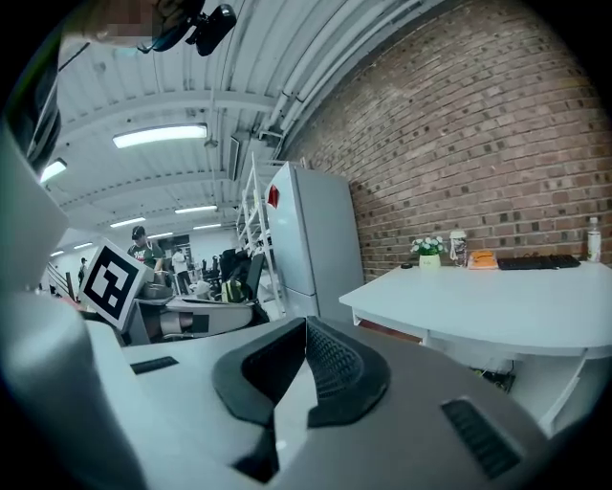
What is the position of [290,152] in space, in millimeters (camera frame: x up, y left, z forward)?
(1393, 222, 1897)

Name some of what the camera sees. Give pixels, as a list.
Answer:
- desk (498, 307)

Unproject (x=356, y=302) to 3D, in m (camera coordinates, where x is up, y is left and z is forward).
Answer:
(-0.218, -0.198, 0.521)

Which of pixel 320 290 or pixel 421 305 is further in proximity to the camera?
pixel 320 290

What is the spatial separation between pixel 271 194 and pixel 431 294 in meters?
1.086

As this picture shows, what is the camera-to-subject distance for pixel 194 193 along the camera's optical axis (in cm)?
318.2

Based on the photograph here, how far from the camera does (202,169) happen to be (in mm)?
2383

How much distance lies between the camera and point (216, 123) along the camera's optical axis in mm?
1436

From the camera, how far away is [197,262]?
11.783 ft

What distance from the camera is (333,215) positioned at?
97.3cm

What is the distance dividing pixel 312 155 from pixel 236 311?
177.5 centimetres

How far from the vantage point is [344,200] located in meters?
1.051

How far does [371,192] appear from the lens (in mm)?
993

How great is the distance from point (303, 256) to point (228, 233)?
388.4 cm

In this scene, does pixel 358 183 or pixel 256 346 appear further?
pixel 358 183

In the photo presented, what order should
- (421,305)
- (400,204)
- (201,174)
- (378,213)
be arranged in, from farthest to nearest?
1. (201,174)
2. (378,213)
3. (400,204)
4. (421,305)

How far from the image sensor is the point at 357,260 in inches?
42.68

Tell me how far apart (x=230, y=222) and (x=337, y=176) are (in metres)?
3.930
